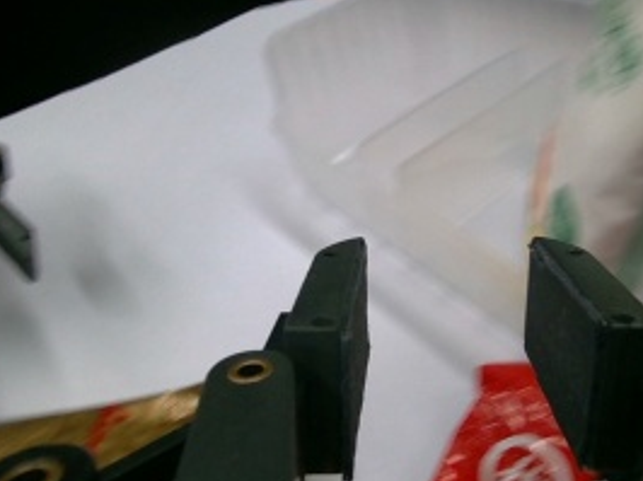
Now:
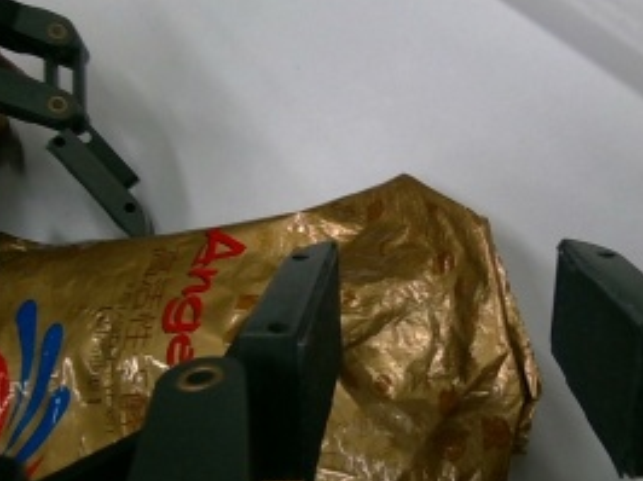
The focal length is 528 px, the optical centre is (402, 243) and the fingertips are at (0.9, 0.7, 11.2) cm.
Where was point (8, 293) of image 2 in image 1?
out of view
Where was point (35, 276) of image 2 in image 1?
out of view
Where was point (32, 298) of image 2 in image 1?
out of view
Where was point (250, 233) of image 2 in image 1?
[134, 405]
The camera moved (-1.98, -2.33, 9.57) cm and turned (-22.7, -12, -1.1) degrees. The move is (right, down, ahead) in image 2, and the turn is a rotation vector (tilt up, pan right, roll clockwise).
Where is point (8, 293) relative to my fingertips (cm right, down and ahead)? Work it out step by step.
Same point in image 1: out of view, so can't triangulate
Estimated depth ≈ 15.7 cm
Right of the camera ≈ -11.9 cm
Down from the camera ≈ 1.5 cm
From the fingertips = (right, down, depth) − fingertips = (-11.9, 1.5, 15.7) − (0.9, 0.7, 11.2) = (-12.8, 0.8, 4.5) cm
Between the fingers? no
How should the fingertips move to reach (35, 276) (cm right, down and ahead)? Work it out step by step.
Same point in image 1: out of view, so can't triangulate
Estimated depth ≈ 15.6 cm
Right of the camera ≈ -11.0 cm
Down from the camera ≈ 1.0 cm
From the fingertips = (right, down, depth) − fingertips = (-11.0, 1.0, 15.6) − (0.9, 0.7, 11.2) = (-11.9, 0.3, 4.4) cm
Between the fingers? no
